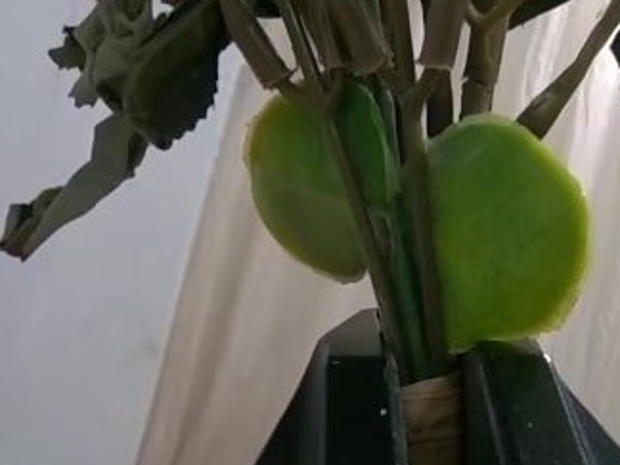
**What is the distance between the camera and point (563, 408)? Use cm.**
Somewhere near 7.3 centimetres.

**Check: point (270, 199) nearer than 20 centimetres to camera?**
Yes

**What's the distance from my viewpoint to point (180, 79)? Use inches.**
Roughly 4.2 inches.

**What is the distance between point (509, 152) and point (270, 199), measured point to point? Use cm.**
Straight line: 3.2 centimetres.

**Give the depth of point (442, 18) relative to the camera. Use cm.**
Depth: 8.7 centimetres.

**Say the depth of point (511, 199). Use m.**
0.084 metres from the camera.

